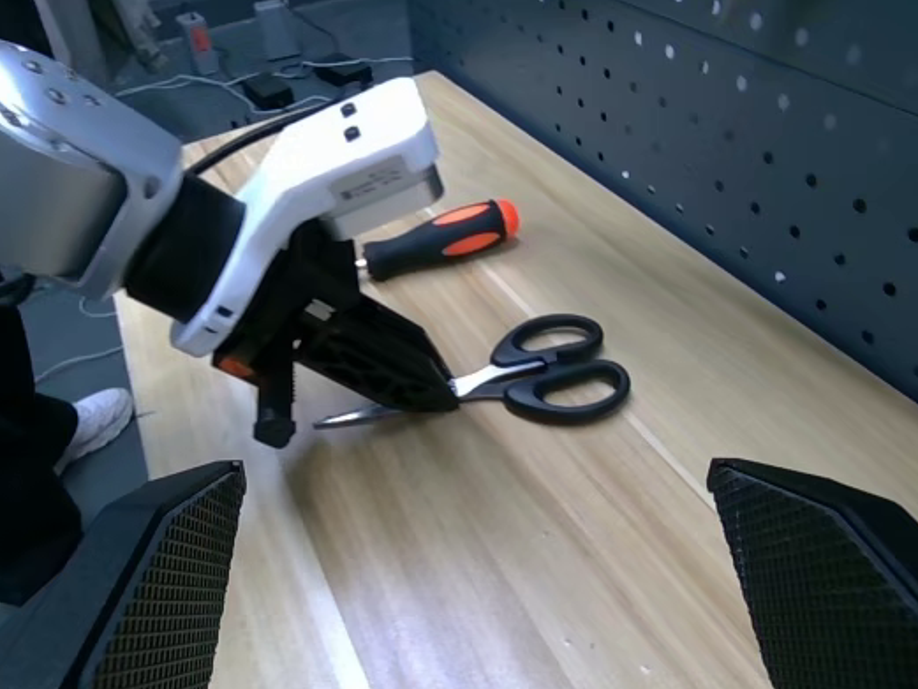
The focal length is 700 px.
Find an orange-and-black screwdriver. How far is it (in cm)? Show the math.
Location: (476, 228)
Opposite edges: (431, 221), (446, 263)
Apparent size = √((446 − 431)² + (263 − 221)²) = 45 px
True size ≈ 2.3 cm
Distance from the camera = focal length × true size / apparent size = 700 × 2.3 / 45 = 35.8 cm
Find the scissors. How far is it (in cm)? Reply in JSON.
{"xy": [518, 377], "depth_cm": 30.8}
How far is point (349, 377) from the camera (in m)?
0.28
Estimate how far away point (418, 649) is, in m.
0.23
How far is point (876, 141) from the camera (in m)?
0.24
